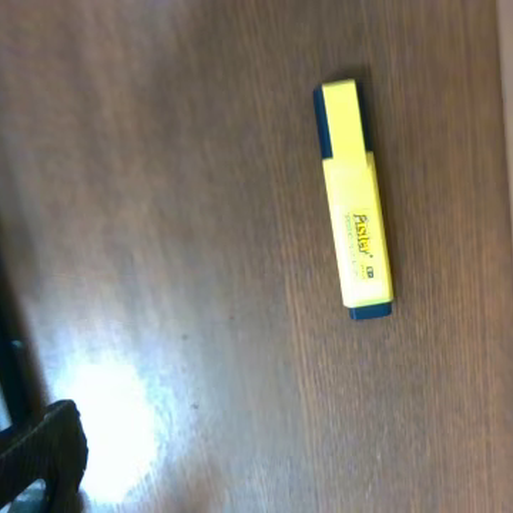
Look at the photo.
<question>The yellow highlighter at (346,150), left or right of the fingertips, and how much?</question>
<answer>1.7 centimetres to the right.</answer>
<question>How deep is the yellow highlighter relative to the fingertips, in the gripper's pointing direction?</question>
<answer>~14.7 centimetres.</answer>
